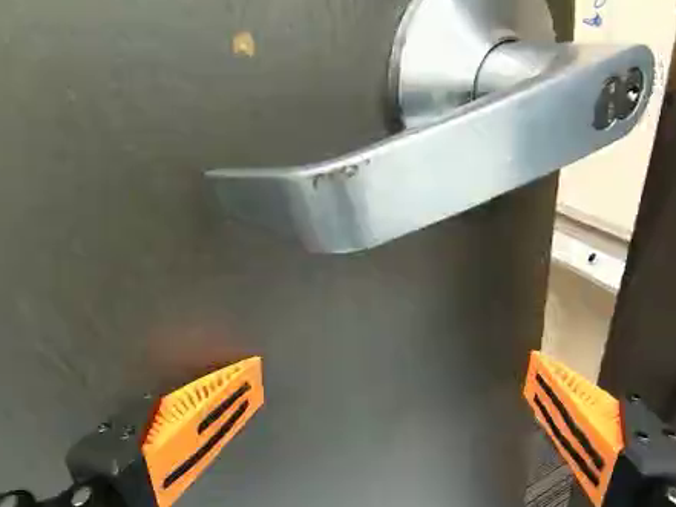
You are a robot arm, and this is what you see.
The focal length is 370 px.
What's the 3D distance the surface at (244, 377) to the surface at (146, 469), in cm?
=> 5.3
Compare the surface at (601, 455) with the surface at (543, 391): which one is closer to the camera?
=> surface at (601, 455)
Checking: how far is the surface at (601, 455) from the surface at (69, 506), in cm?
=> 16.2
Give me the direct distance from the surface at (190, 394) to the surface at (543, 391). Report lengths in cm.
=> 15.0
I'm trying to figure out if the surface at (69, 506) or the surface at (190, 394) is closer to the camera. Which?
=> surface at (69, 506)
Who is nearer to the camera, the surface at (244, 377) or the surface at (610, 478)?
=> surface at (610, 478)
